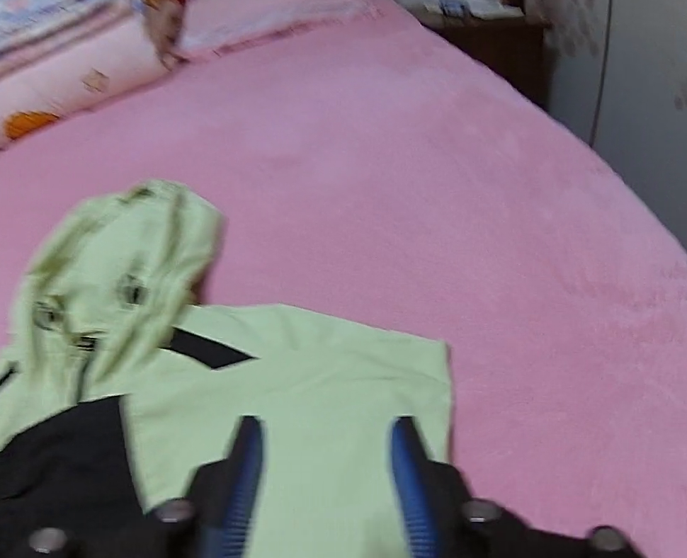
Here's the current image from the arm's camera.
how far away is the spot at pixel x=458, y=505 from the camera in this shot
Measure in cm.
7.8 cm or so.
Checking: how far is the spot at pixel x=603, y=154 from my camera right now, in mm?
It's roughly 1250 mm from the lens.
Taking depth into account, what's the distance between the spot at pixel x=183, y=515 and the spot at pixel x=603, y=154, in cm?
It comes to 157.1 cm.
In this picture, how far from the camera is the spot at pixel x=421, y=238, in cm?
41.4 cm from the camera.
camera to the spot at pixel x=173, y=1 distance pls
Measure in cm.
Somewhere near 115.9 cm.
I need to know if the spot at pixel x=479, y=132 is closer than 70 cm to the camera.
Yes.
